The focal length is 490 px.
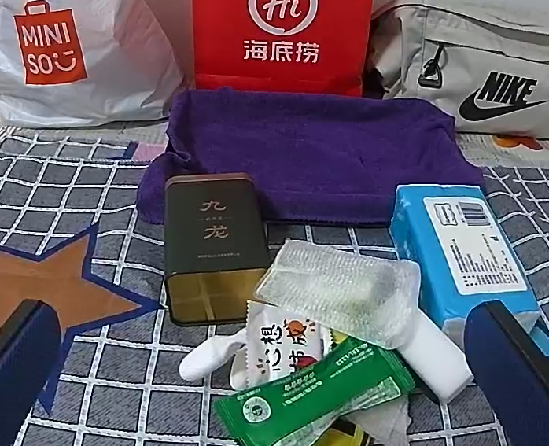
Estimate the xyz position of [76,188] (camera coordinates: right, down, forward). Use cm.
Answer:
(-21.6, -3.4, 49.6)

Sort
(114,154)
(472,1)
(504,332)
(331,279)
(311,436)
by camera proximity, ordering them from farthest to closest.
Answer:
(472,1) → (114,154) → (331,279) → (311,436) → (504,332)

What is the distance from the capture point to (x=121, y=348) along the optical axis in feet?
1.16

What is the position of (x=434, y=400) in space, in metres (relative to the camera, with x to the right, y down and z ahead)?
(0.119, 0.135, 0.332)

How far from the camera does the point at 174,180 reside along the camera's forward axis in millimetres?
423

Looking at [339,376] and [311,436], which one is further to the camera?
[339,376]

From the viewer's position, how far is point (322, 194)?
46.0 cm

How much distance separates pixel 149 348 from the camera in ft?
1.18

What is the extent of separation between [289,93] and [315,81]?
40mm

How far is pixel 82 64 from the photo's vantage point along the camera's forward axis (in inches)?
19.73

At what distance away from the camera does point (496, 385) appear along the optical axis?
0.308 feet

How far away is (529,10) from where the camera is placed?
661 millimetres

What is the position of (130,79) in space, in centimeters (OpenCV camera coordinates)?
(-17.4, -17.0, 54.7)

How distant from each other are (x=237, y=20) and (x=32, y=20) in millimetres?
253

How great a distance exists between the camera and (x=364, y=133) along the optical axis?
60.7 centimetres

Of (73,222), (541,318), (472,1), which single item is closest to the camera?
(541,318)

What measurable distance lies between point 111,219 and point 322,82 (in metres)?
0.33

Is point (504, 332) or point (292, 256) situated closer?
point (504, 332)

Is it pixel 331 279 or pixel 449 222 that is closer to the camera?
pixel 331 279

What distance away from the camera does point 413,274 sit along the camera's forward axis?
1.101 feet

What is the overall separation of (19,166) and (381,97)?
19.90 inches

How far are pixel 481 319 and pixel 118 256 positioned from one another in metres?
0.36

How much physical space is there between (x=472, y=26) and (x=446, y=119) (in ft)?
0.46
